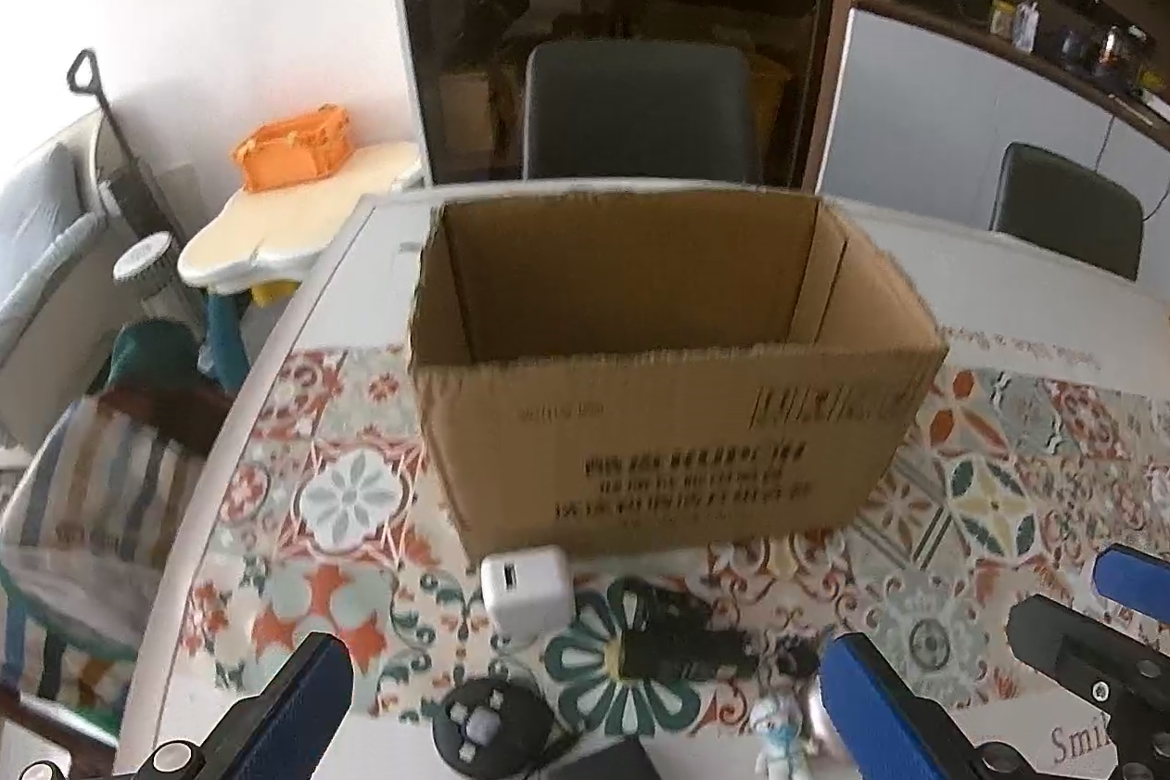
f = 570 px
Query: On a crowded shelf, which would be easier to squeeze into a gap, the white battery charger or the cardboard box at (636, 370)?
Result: the white battery charger
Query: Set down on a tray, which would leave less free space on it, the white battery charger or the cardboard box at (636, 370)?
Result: the cardboard box
